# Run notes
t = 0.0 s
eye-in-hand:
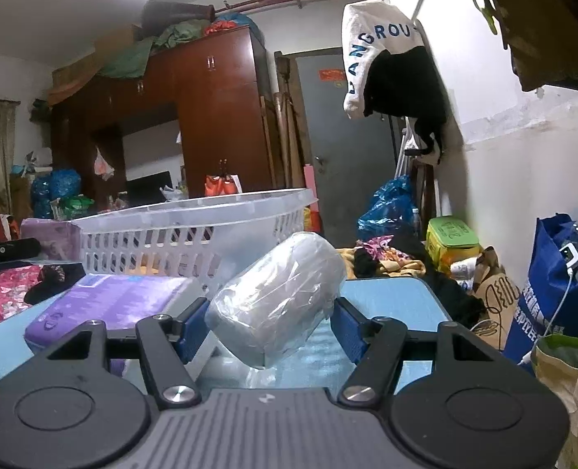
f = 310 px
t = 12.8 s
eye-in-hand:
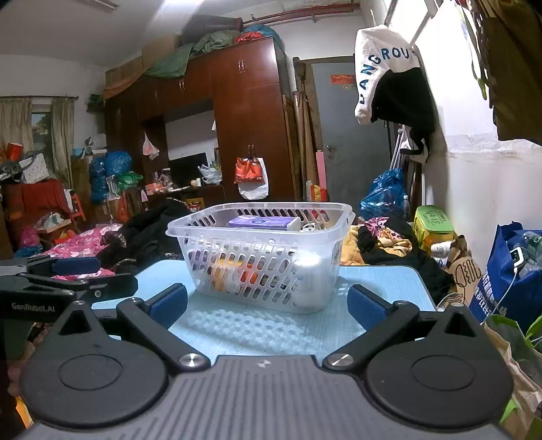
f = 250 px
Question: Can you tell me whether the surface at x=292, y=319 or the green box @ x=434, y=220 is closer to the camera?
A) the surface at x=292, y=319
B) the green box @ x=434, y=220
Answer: A

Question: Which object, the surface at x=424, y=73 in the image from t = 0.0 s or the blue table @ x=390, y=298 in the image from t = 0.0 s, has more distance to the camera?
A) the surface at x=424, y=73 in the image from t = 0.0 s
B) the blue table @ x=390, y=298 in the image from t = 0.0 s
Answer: A

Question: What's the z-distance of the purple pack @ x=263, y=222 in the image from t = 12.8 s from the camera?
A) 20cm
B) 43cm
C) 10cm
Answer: B

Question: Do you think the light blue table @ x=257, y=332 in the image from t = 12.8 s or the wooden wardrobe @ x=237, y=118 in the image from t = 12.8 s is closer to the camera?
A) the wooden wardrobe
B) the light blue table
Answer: B

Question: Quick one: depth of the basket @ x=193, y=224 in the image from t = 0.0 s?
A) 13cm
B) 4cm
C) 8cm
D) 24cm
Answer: D

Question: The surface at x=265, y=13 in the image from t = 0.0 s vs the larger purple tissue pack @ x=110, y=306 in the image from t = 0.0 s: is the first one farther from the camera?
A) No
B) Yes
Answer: B

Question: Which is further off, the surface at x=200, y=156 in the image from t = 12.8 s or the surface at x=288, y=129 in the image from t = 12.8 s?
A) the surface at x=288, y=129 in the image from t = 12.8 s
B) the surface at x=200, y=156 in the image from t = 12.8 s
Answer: B

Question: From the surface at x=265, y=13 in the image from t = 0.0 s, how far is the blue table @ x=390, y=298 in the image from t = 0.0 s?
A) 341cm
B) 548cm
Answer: A

